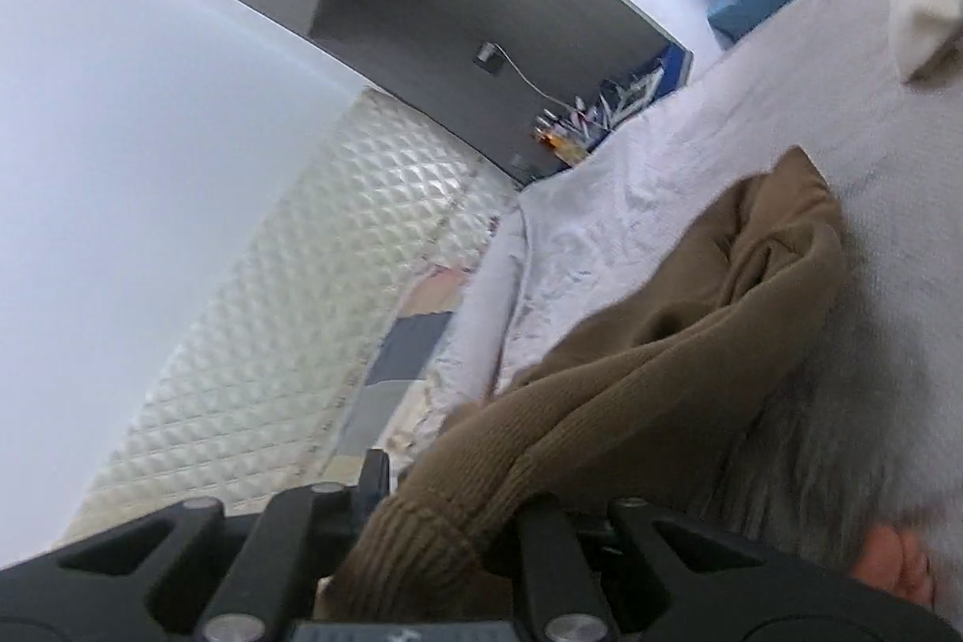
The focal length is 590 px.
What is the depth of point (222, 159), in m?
1.390
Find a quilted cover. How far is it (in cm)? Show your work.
Location: (242, 416)
Edge pixels: (210, 300), (347, 403)
Span in the image = √((347 - 210)² + (403 - 300)²) = 171 px
Real span ≈ 37.5 cm
Depth = focal length × real span / span in the image = 590 × 37.5 / 171 = 129.4 cm
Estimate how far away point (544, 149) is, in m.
1.635
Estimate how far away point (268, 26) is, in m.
1.530
